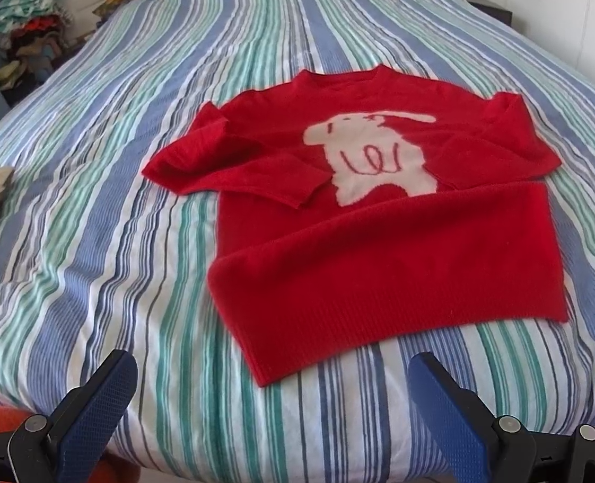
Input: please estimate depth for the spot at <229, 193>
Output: Its depth is about 34.4 cm.
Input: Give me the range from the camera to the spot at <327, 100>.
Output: It's about 45.2 cm away.
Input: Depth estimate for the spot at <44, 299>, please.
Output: Maybe 27.5 cm.
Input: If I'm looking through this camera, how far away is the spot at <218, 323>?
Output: That's 25.3 cm.
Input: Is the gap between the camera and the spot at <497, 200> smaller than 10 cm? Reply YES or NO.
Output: NO
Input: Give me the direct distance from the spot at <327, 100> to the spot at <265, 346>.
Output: Estimated: 36.8 cm.
